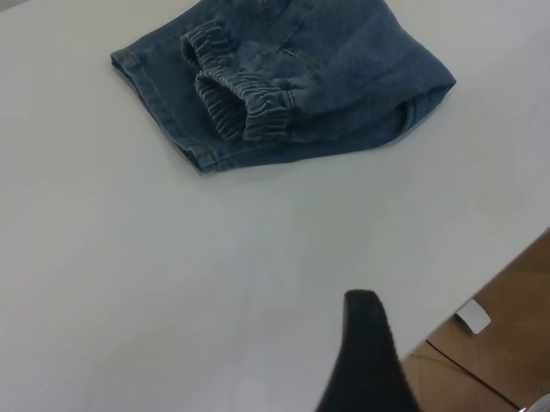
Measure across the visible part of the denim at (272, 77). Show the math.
Actual size ≈ 30.3 cm
Opposite edges: (138, 95), (433, 56)
Size in pixels = √((433 - 138)² + (95 - 56)²) = 298 px
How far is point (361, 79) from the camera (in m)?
0.49
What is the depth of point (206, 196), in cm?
49.2
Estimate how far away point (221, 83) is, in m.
0.46
